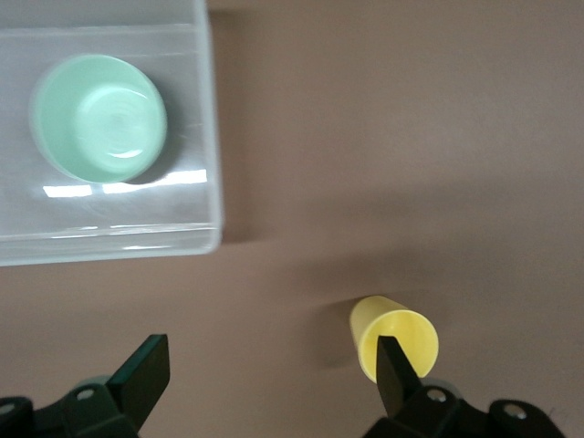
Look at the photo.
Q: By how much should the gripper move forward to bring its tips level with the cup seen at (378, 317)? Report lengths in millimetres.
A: 166 millimetres
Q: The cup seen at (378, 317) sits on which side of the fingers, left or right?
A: right
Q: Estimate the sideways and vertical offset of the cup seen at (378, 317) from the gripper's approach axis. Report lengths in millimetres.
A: 89 millimetres to the right, then 41 millimetres down
